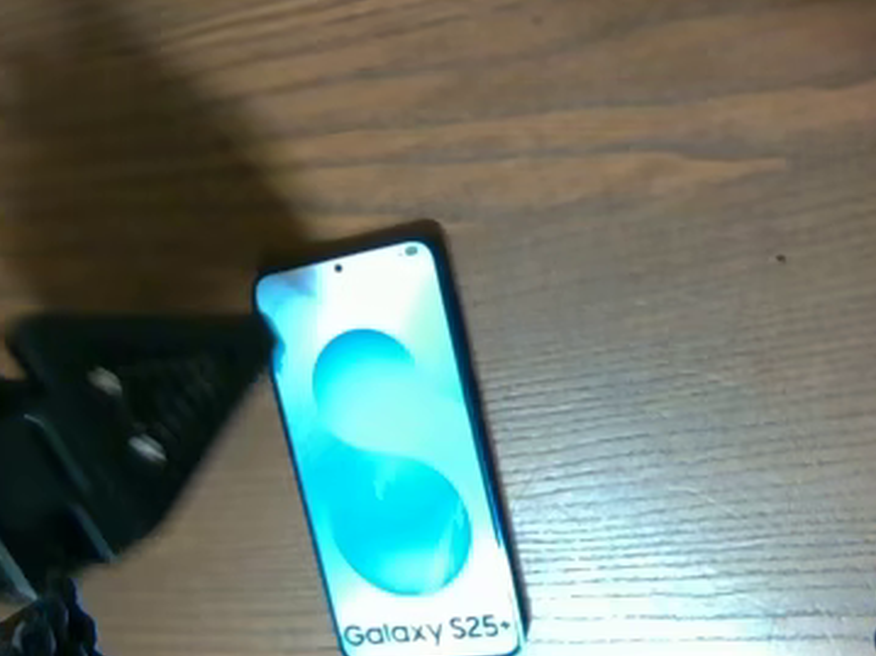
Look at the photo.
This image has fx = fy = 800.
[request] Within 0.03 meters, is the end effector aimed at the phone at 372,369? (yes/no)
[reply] No.
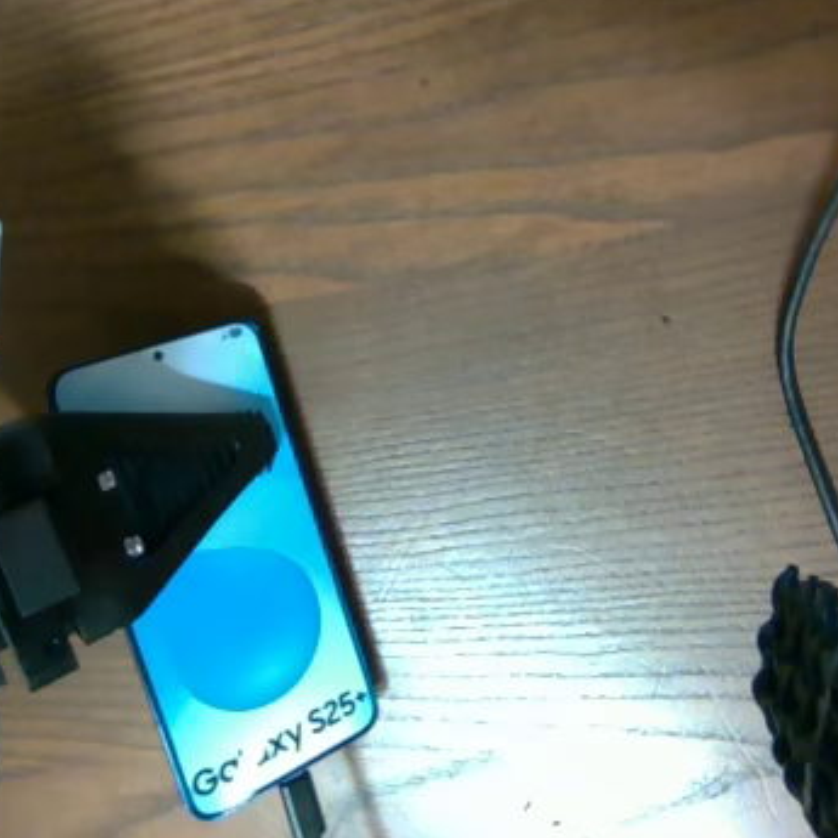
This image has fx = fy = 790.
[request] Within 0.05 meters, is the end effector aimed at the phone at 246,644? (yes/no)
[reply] No.
